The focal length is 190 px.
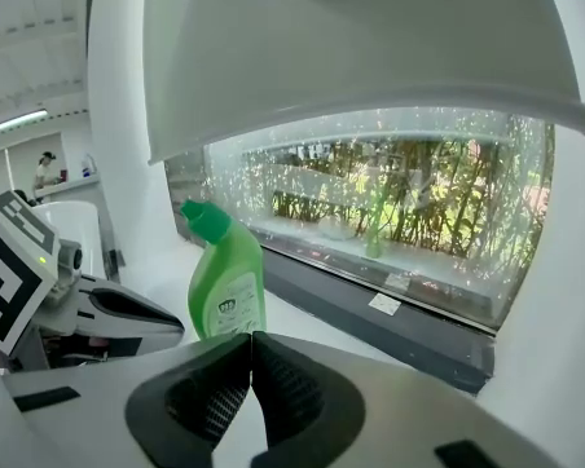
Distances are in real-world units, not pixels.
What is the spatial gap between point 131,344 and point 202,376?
0.107 metres

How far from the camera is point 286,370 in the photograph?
73mm

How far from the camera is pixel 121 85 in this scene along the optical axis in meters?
0.366

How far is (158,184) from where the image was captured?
54.2 centimetres

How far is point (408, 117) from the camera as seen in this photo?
0.304m

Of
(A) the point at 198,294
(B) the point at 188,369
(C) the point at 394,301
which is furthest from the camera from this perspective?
(C) the point at 394,301

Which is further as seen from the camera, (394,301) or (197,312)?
(394,301)

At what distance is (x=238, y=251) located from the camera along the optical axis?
168 mm

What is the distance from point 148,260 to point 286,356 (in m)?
0.662

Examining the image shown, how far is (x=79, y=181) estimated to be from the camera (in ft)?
2.804

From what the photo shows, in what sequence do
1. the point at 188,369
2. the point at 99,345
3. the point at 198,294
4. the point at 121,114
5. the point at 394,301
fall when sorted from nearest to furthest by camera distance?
the point at 188,369, the point at 99,345, the point at 198,294, the point at 394,301, the point at 121,114

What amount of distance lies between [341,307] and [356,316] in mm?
27

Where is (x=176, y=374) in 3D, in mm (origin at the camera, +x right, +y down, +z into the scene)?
(-39, 51, 53)

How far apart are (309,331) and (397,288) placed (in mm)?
166

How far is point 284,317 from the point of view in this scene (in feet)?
1.127

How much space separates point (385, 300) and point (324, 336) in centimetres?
11.3

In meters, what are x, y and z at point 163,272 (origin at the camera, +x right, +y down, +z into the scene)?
(-0.360, 0.111, 0.470)

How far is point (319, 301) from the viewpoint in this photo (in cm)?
32.6

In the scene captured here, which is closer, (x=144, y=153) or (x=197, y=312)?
(x=197, y=312)

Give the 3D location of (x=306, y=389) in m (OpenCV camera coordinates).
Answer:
(0.008, 0.058, 0.063)

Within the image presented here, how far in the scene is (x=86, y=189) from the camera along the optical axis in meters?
0.926

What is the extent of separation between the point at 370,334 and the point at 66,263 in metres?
0.370

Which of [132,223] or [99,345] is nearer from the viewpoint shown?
[99,345]
